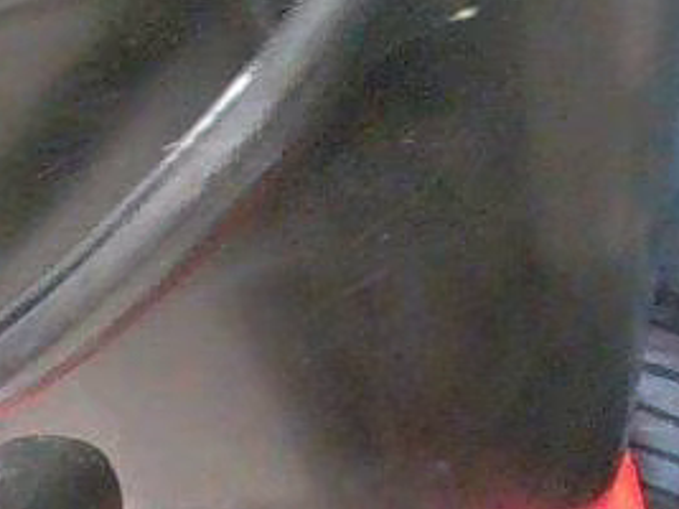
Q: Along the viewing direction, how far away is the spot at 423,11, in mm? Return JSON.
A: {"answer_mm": 139}
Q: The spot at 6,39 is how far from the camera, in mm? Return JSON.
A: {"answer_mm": 126}
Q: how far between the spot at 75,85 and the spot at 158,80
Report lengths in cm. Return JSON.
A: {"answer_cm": 1.0}
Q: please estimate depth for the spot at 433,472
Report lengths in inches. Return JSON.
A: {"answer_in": 10.3}
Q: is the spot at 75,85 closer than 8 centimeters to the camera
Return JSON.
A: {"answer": false}
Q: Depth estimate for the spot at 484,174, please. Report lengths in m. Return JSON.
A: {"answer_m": 0.183}
